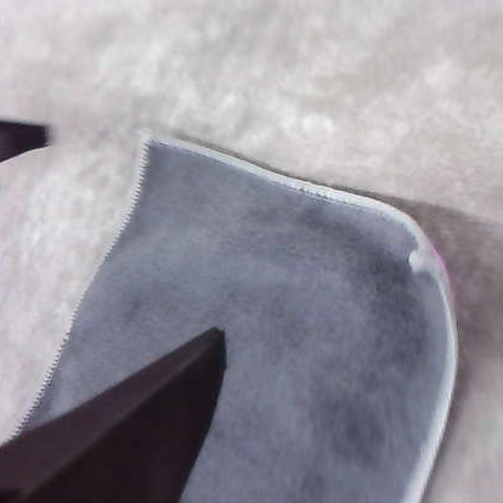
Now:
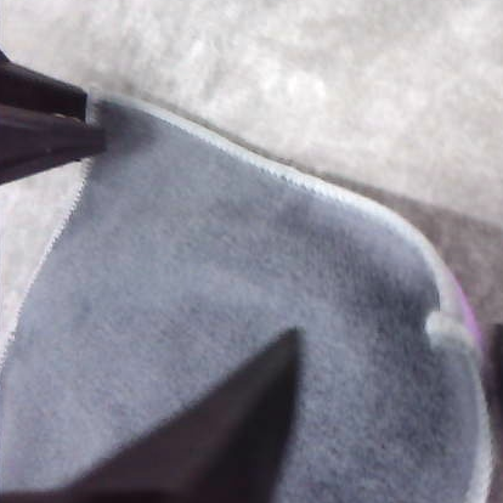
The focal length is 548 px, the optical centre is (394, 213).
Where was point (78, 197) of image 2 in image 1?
[127, 219]
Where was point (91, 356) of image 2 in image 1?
[141, 343]
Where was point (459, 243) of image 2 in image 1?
[433, 225]
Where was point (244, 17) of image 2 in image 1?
[268, 75]
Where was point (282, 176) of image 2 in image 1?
[301, 189]
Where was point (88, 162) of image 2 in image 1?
[137, 191]
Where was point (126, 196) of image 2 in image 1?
[170, 215]
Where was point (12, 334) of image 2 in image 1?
[67, 334]
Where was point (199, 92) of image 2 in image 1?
[231, 132]
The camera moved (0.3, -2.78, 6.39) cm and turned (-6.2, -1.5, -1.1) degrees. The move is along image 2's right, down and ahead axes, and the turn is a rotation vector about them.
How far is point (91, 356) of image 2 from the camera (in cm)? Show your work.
Same point in image 1: (141, 343)
Lens distortion: small
Without the rotation = (141, 343) rotated by (6.2, 1.5, 1.1) degrees = (161, 276)
Shift in y = 276 - 356 = -80 px
Pixels from centre = 276 - 213 = 63 px
Depth = (focal length * move down - pixels from centre * move ahead) / shift = (548 * (-2.78) - 63 * 6.39) / (-80) = (-1523.44 - 402.57) / (-80) = -1926.01 / (-80) = 24.1 cm
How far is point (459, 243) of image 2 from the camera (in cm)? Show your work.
Same point in image 1: (433, 225)
Lens distortion: small
Without the rotation = (433, 225) rotated by (6.2, 1.5, 1.1) degrees = (448, 166)
Shift in y = 166 - 243 = -77 px
Pixels from centre = 166 - 213 = -47 px
Depth = (focal length * move down - pixels from centre * move ahead) / shift = (548 * (-2.78) - (-47) * 6.39) / (-77) = (-1523.44 - (-300.33)) / (-77) = -1223.11 / (-77) = 15.9 cm
